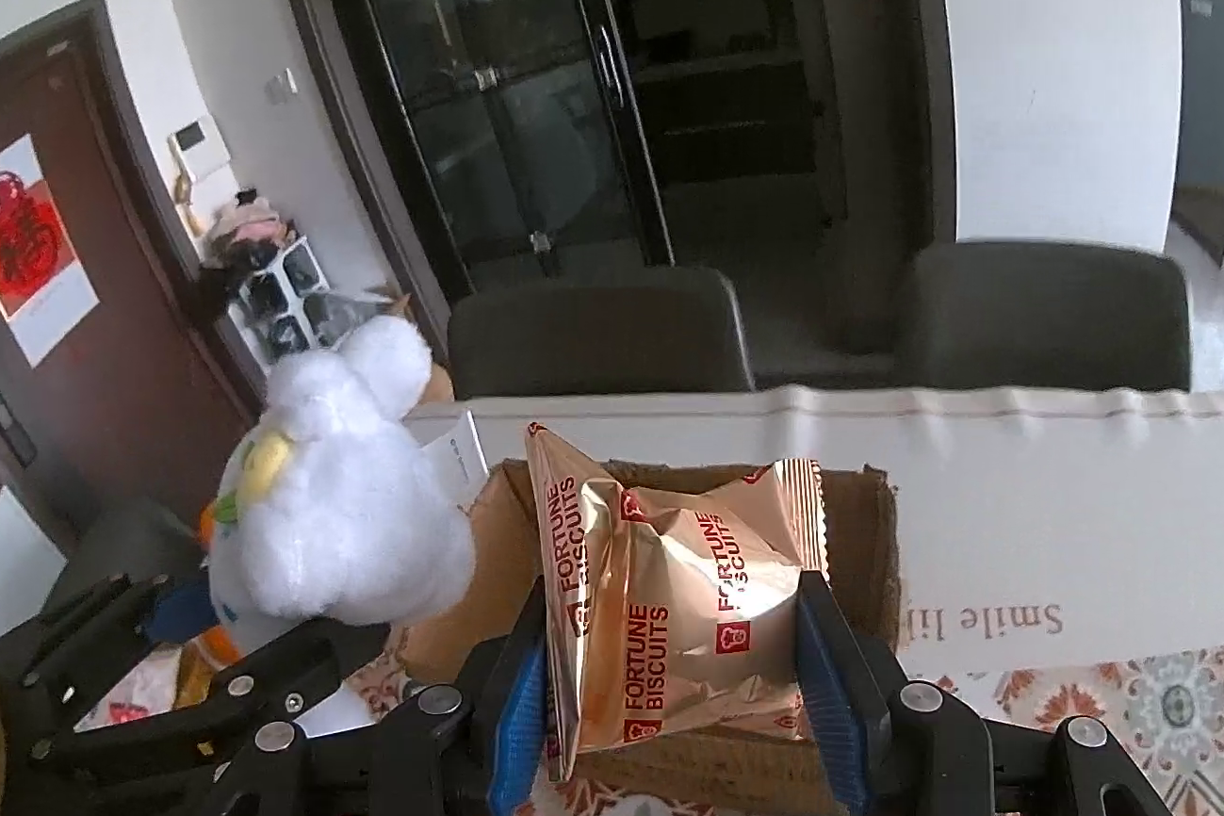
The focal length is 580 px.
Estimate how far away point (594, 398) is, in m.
0.644
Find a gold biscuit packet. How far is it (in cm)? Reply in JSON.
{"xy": [670, 595], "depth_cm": 10.2}
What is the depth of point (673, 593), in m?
0.102
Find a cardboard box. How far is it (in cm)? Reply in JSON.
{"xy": [717, 764], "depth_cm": 21.3}
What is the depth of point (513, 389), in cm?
68.0
